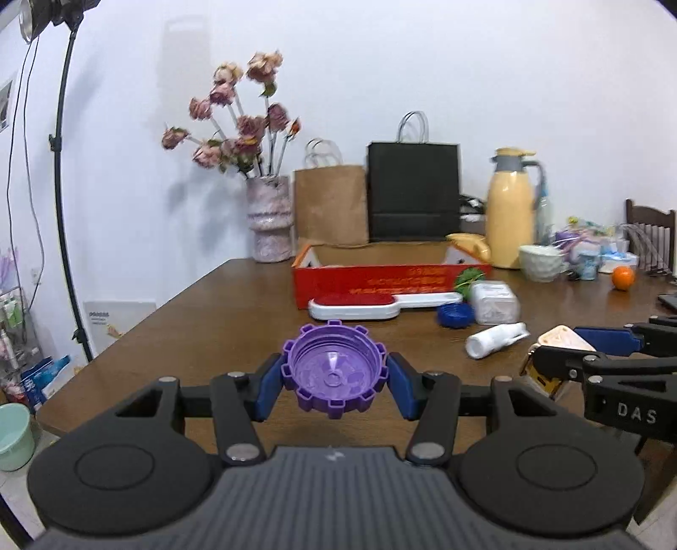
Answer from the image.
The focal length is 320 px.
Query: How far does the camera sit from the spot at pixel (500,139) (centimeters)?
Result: 84.5
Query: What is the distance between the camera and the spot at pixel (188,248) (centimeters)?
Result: 97.8
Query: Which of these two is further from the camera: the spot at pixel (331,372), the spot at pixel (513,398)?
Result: spot at pixel (331,372)
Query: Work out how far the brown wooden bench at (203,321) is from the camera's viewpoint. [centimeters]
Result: 47.2
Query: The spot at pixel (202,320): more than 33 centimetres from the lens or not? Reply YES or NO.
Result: YES
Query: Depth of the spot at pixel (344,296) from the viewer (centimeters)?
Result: 47.9
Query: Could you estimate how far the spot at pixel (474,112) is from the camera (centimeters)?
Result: 82.6
